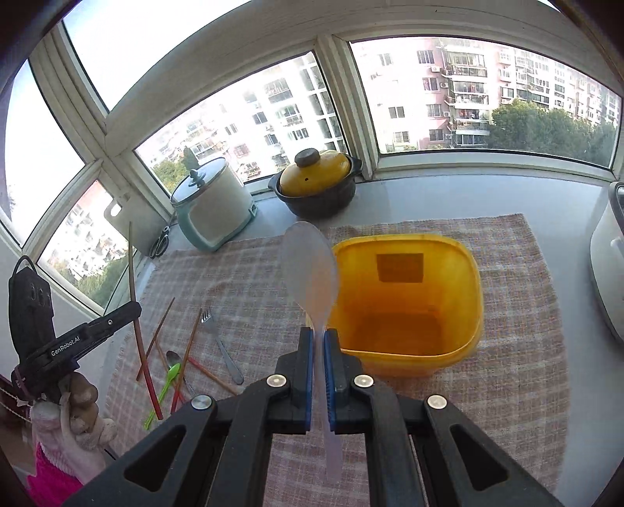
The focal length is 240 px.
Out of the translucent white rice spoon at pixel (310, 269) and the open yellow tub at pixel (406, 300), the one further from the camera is the open yellow tub.
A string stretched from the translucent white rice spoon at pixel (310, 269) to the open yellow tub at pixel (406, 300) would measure 0.20 metres.
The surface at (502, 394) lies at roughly 0.20 metres from the camera.
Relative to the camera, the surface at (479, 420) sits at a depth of 0.19 metres.
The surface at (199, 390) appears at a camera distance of 0.34 metres.
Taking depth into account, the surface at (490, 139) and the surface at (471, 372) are 0.52 metres apart.
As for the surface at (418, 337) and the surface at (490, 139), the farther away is the surface at (490, 139).
